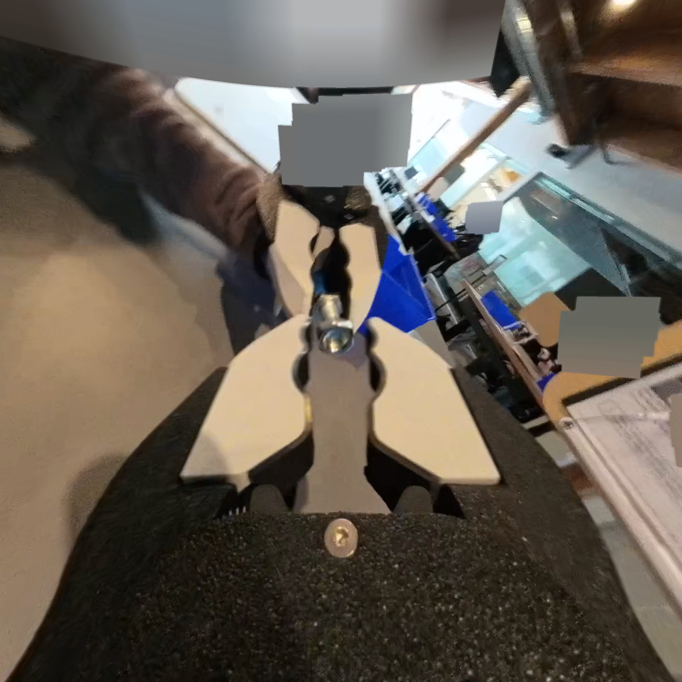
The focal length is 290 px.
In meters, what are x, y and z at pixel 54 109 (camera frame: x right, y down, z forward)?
(-0.224, -0.181, 0.223)

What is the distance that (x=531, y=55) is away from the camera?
360.2cm

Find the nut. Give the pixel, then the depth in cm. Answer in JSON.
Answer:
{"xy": [336, 329], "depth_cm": 13.2}

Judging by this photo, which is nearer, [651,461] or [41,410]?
[41,410]

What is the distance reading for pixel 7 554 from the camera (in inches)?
4.72

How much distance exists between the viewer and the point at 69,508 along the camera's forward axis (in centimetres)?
13.9

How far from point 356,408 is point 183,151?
30.3cm

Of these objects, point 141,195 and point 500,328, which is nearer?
point 141,195

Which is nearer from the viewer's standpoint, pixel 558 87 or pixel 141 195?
pixel 141 195

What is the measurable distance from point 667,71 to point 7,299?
4844 mm

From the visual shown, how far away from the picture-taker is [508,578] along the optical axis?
4.4 centimetres

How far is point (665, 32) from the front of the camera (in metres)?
2.871

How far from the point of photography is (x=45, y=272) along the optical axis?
7.47 inches

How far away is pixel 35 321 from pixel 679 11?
203.31 inches

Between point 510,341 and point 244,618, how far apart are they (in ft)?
7.228

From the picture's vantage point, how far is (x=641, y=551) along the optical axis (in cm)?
27.6

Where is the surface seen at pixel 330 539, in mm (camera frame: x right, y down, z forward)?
(-2, 34, 50)

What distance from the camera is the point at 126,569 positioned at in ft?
0.157
